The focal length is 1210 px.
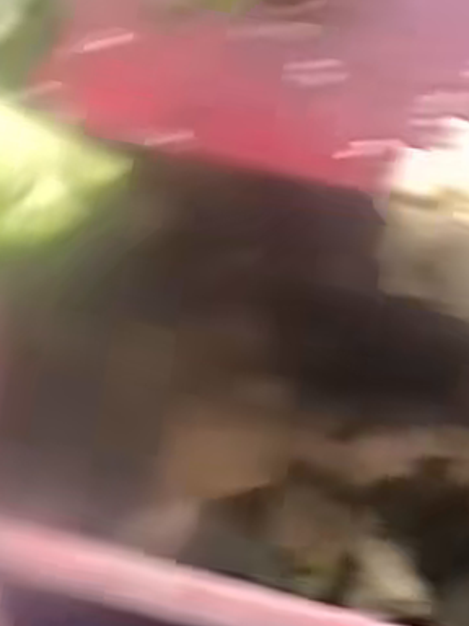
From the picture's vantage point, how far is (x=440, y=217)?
360 mm

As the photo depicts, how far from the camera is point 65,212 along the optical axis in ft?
0.868

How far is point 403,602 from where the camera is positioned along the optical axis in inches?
21.16

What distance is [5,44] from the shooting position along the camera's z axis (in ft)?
0.957

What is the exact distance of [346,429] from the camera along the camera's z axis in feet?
2.203

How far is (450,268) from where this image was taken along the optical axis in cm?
35.9

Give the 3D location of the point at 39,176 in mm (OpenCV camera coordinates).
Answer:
(-43, -30, 263)

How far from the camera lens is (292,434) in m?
0.676

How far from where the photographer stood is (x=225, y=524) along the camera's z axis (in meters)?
0.582

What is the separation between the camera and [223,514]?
58.8 cm
